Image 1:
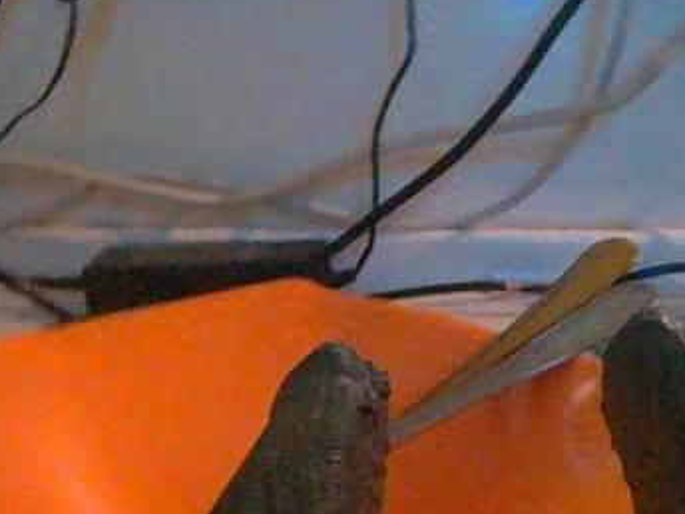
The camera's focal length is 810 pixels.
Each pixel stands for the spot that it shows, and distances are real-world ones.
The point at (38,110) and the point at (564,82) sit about 299 mm from each other.
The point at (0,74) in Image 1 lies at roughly 490 mm from the camera.
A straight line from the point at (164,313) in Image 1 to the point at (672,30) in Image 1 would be 328 mm long.
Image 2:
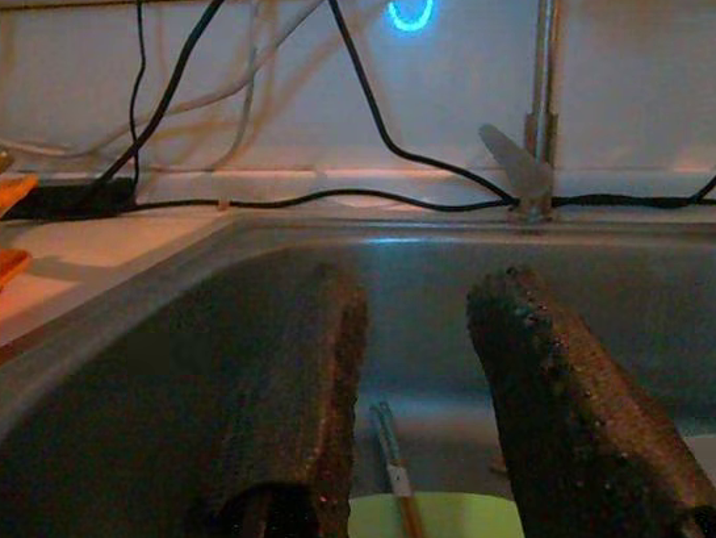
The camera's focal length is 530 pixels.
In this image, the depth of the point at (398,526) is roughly 351 mm.
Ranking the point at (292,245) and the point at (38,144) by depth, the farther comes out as the point at (38,144).
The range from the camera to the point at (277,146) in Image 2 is 532 mm.
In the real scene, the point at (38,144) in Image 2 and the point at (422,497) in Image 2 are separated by 518 mm, point to point.
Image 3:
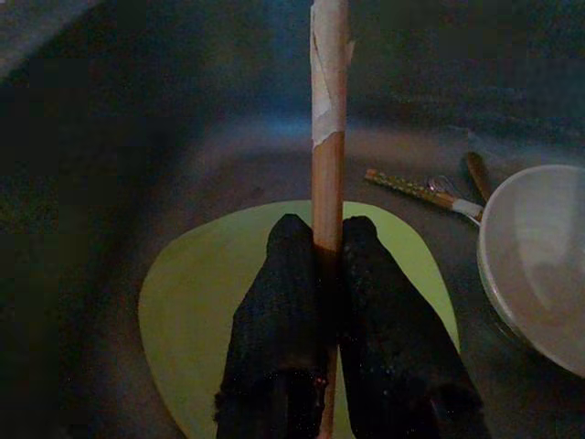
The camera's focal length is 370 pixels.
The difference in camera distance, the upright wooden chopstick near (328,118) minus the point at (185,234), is -220 mm.
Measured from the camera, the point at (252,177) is 355 mm away.
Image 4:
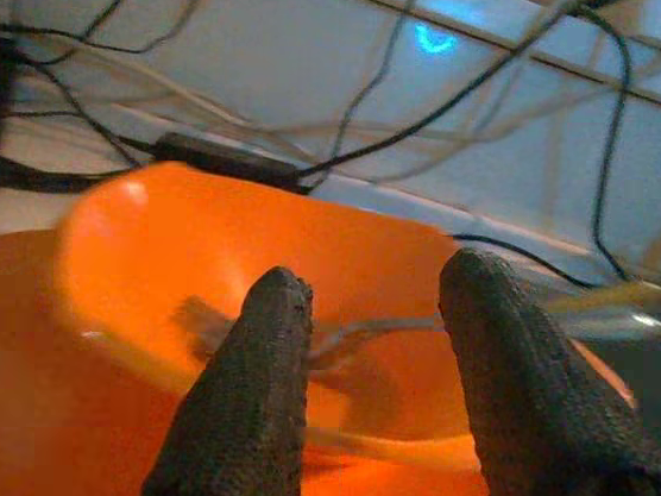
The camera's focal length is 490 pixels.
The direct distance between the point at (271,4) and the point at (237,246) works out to 292 mm.
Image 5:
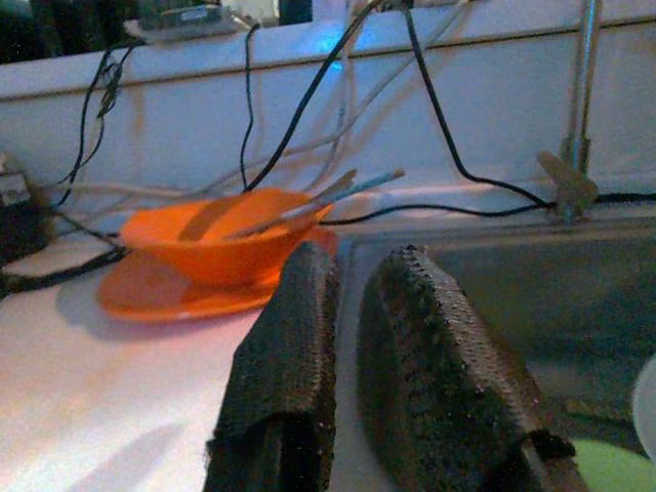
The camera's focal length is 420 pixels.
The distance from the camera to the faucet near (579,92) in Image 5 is 427 mm.
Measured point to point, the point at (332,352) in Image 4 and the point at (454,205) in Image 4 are 326 mm apart.
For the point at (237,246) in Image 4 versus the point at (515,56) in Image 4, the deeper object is the point at (515,56) in Image 4.
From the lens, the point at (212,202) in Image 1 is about 491 mm away.
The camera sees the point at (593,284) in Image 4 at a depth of 512 mm.
